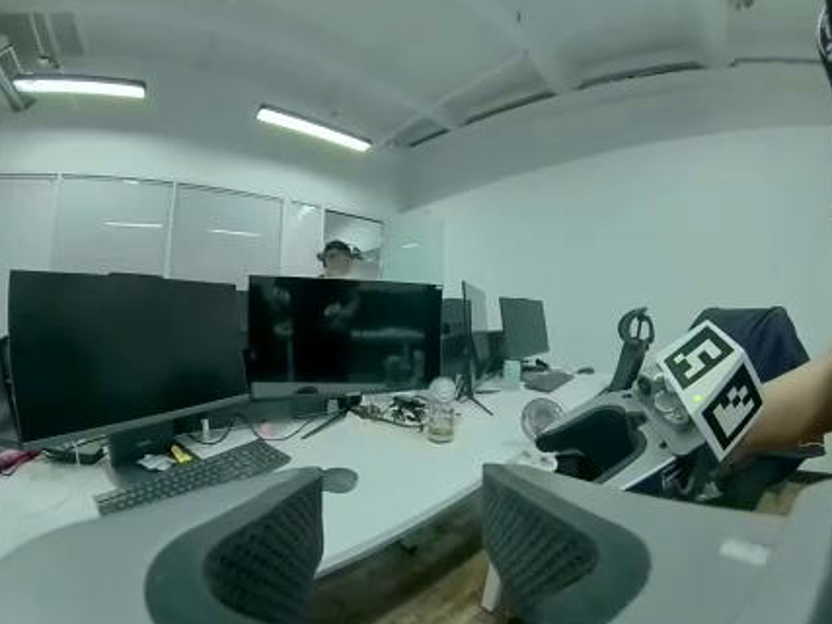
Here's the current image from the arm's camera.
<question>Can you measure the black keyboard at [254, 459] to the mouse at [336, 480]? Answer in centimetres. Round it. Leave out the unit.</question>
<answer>21</answer>
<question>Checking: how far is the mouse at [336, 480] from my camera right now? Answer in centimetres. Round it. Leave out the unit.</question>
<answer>58</answer>
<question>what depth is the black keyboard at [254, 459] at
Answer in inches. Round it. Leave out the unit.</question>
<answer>24</answer>
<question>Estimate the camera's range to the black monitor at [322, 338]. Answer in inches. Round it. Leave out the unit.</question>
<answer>34</answer>
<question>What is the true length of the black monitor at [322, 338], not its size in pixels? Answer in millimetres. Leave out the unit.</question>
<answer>605</answer>
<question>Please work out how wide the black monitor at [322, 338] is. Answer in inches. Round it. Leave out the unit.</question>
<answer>14</answer>
